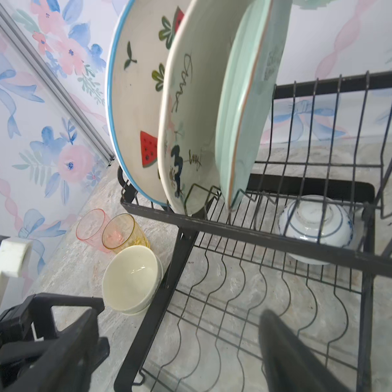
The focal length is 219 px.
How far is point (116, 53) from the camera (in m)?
0.154
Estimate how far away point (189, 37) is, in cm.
14.4
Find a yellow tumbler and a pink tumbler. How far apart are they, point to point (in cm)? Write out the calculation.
Yellow tumbler: pixel (124, 233), depth: about 47.5 cm
Pink tumbler: pixel (92, 227), depth: about 51.7 cm
Gap in the image plane: about 8.5 cm
Depth gap = 51.7 - 47.5 = 4.2 cm
Distance = sqrt(gap in the image plane^2 + depth gap^2) = sqrt(8.5^2 + 4.2^2) = 9.5 cm
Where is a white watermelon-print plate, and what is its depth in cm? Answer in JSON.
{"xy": [139, 112], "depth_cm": 18.8}
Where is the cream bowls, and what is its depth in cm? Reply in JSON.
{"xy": [131, 278], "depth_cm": 46.9}
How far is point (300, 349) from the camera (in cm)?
6.7
